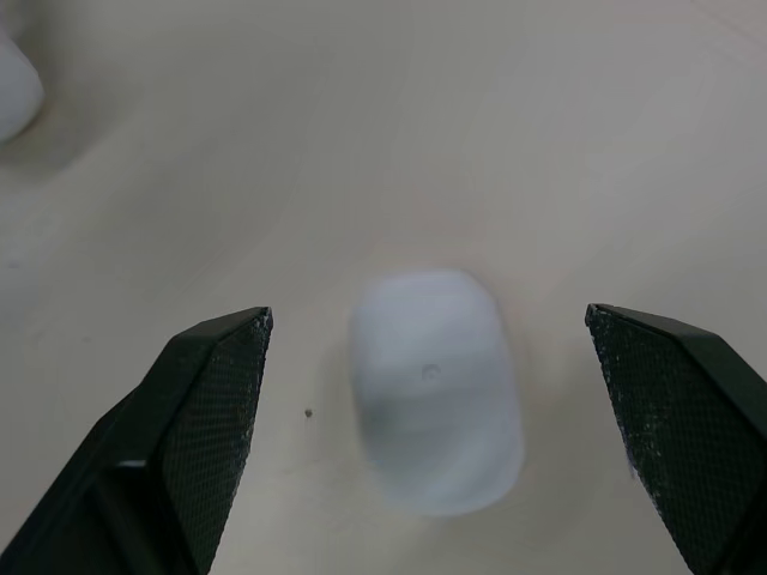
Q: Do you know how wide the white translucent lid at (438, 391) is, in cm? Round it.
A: 4 cm.
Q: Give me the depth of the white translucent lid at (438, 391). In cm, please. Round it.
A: 12 cm.
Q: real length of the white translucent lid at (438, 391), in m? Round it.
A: 0.06 m.
